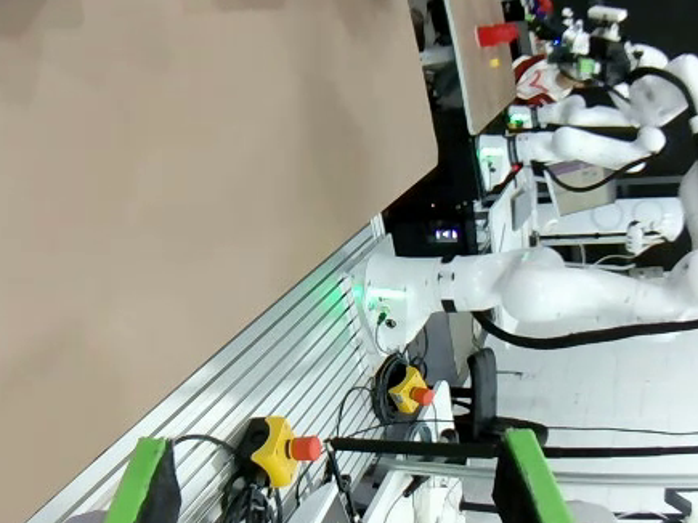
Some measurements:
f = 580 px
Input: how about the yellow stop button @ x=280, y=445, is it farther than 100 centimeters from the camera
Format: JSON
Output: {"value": false}
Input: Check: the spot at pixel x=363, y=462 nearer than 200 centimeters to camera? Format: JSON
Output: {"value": true}
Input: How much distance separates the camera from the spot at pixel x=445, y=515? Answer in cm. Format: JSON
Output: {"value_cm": 135.4}
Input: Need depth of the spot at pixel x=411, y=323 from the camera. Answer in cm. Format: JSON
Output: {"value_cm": 117.2}
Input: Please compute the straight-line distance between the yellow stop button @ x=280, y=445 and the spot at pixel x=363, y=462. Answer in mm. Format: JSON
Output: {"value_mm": 345}
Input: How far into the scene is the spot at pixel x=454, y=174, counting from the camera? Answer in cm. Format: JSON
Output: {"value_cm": 210.1}
